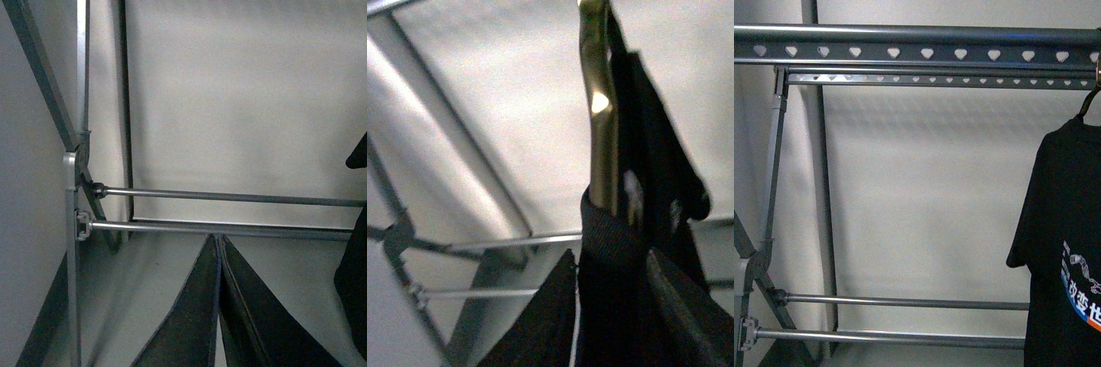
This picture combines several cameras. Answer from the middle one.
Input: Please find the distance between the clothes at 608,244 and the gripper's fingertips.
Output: 0.5 inches
